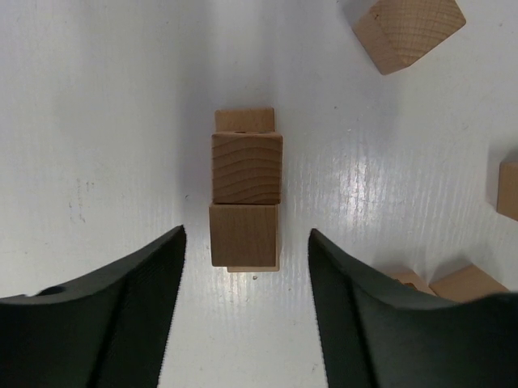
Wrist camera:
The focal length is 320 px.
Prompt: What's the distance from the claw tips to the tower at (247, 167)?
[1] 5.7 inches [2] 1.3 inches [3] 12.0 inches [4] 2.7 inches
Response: 2

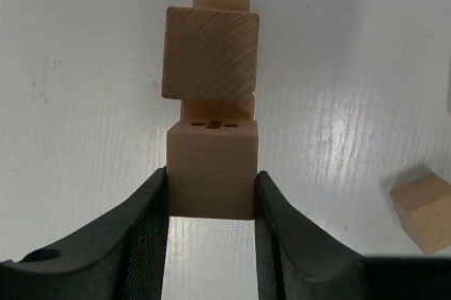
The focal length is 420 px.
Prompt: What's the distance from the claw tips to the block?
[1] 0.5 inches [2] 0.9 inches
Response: 1

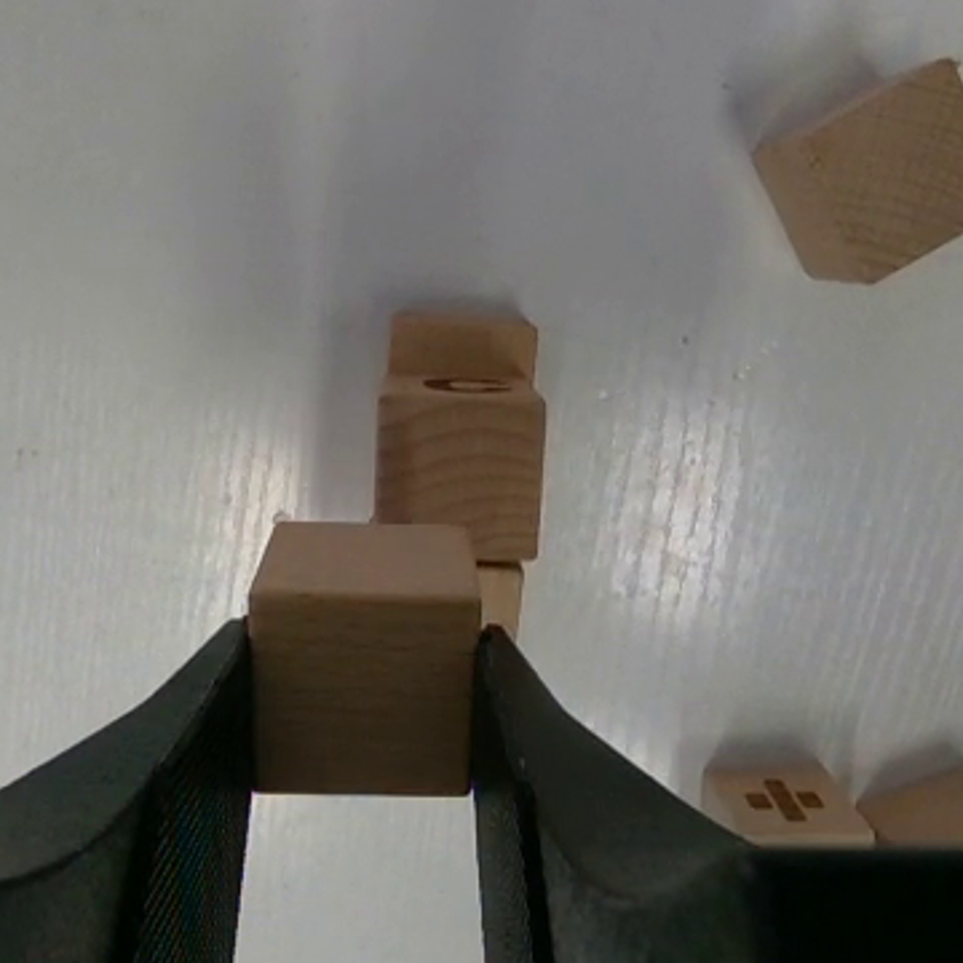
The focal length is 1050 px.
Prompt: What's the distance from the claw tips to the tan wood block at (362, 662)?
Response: 0.5 inches

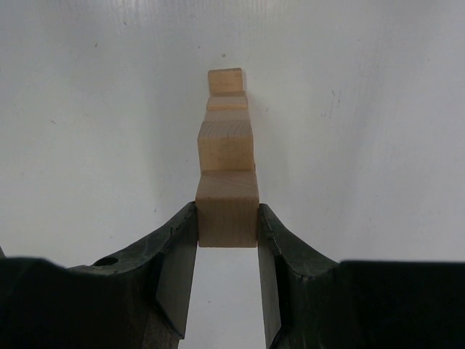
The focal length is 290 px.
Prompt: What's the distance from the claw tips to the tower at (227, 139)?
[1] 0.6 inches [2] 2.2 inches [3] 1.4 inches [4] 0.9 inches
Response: 3

